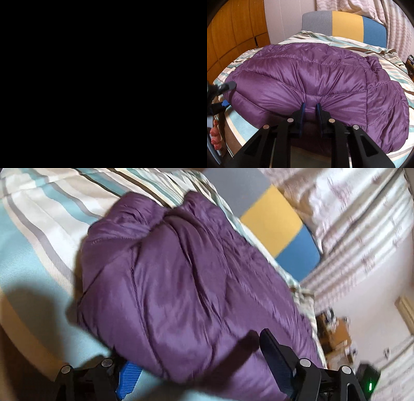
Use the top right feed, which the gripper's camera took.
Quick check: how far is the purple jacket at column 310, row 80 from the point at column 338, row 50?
0.162m.
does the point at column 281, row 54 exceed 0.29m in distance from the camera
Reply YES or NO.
NO.
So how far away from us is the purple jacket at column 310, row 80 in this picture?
0.122m.
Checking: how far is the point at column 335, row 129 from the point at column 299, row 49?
0.180m.
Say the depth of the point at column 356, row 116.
0.093m.
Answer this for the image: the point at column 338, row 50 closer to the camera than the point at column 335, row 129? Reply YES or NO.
NO.
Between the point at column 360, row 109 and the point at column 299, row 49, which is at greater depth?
The point at column 299, row 49.
